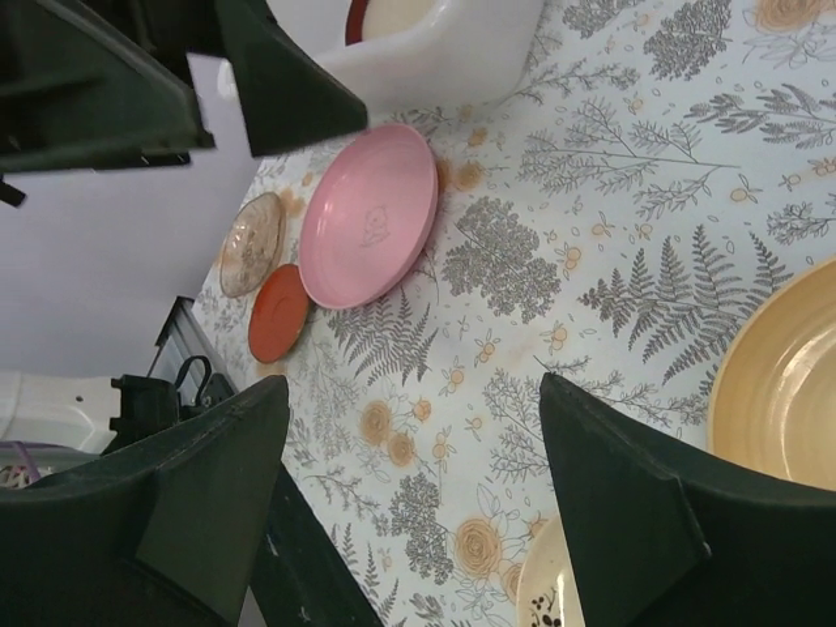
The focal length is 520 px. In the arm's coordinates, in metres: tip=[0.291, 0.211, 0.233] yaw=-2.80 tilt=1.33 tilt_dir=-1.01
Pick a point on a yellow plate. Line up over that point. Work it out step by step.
Yellow plate: at (773, 397)
Going straight down, the gripper lands at: (662, 454)
Offset right in the image ~ 0.063 m
Offset up in the image ~ 0.022 m
Image right, in the arm's axes = (cos(yaw), sin(yaw)) = (cos(-2.80), sin(-2.80)) = (-0.942, -0.335)
Image up, in the arm's axes = (-sin(yaw), cos(yaw)) = (0.335, -0.942)
Move = offset right * image right + offset up * image up = 0.063 * (-0.942, -0.335) + 0.022 * (0.335, -0.942) = (-0.052, -0.042) m
Goal = tip + move = (0.291, 0.211) + (-0.052, -0.042) = (0.239, 0.169) m
Length of the move = sqrt((-0.052)**2 + (-0.042)**2) = 0.067 m
Lined up already (within 0.02 m)? 0.067 >= 0.02, so no
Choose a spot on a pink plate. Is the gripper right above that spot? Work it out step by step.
Pink plate: at (370, 216)
Going straight down, the gripper lands at: (662, 454)
Offset right in the image ~ -0.250 m
Offset up in the image ~ 0.262 m
Image right, in the arm's axes = (cos(yaw), sin(yaw)) = (cos(-2.80), sin(-2.80)) = (-0.942, -0.335)
Image up, in the arm's axes = (-sin(yaw), cos(yaw)) = (0.335, -0.942)
Move = offset right * image right + offset up * image up = -0.250 * (-0.942, -0.335) + 0.262 * (0.335, -0.942) = (0.323, -0.163) m
Goal = tip + move = (0.291, 0.211) + (0.323, -0.163) = (0.614, 0.048) m
Length of the move = sqrt(0.323**2 + (-0.163)**2) = 0.362 m
Lined up (within 0.02 m)? 0.362 >= 0.02, so no
